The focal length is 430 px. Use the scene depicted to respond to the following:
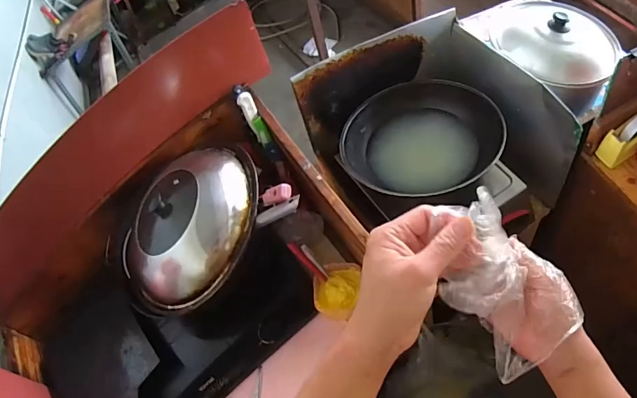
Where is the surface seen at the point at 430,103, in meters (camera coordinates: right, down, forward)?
(0.220, -0.200, 0.860)

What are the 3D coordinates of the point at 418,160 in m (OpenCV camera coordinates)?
(0.201, -0.080, 0.868)

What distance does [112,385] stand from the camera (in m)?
0.737

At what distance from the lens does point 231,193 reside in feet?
2.494

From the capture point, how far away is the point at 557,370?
1.087ft

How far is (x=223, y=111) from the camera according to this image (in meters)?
0.890

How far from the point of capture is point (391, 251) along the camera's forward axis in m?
0.339

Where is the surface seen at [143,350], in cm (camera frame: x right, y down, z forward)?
(-36.4, 26.5, 76.6)

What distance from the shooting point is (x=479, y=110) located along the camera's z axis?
2.684 feet

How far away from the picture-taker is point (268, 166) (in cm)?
89.7

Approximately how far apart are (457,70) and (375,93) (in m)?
0.188

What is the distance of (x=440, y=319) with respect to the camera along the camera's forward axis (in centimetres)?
109.8

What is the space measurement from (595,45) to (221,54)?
0.844m

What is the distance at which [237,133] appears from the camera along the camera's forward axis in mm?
884

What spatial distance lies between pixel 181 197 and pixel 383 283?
1.679 feet
